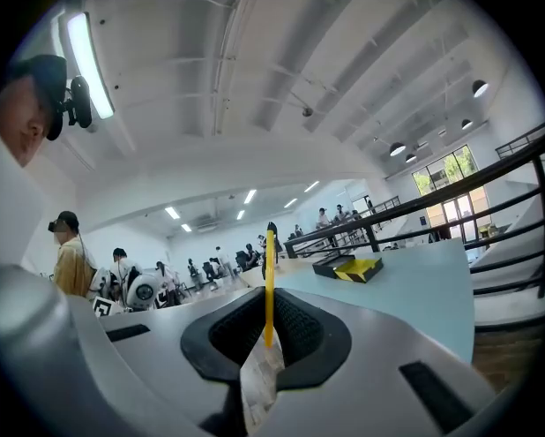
Between point (x=296, y=272) and point (x=190, y=116), the greater distance from the camera belongs to point (x=190, y=116).
Between point (x=223, y=118) and the thin yellow stick at (x=269, y=277), the greater distance from the camera belongs to point (x=223, y=118).
Between point (x=256, y=111) and point (x=172, y=244), the greater distance from the camera belongs to point (x=172, y=244).
